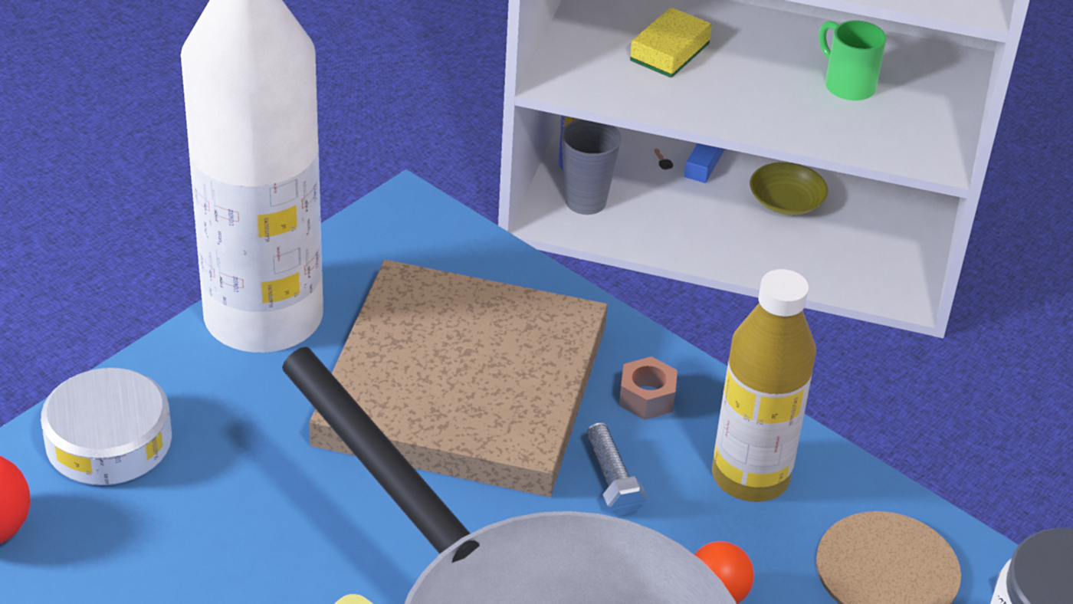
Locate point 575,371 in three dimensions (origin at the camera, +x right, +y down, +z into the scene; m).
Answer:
(0.027, 0.049, 1.419)

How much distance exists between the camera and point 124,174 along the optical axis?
2807 mm

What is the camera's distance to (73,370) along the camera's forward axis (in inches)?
99.06

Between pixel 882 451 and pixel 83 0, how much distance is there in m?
1.45

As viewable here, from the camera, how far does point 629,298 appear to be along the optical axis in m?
2.67

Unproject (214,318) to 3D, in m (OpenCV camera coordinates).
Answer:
(-0.233, 0.012, 1.449)

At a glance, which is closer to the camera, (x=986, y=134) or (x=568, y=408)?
(x=568, y=408)

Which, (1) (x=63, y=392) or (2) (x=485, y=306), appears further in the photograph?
(2) (x=485, y=306)

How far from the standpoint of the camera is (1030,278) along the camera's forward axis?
273.6 centimetres

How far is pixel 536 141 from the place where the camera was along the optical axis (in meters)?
2.78

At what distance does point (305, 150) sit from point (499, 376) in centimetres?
21.0

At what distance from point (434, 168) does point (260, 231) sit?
1.48 metres

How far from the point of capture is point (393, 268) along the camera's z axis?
149.0cm

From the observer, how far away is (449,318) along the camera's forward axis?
1.45 meters

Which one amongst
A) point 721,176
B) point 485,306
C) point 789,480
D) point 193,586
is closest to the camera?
point 193,586

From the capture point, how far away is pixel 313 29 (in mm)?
3088

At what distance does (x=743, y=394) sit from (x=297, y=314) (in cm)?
33.9
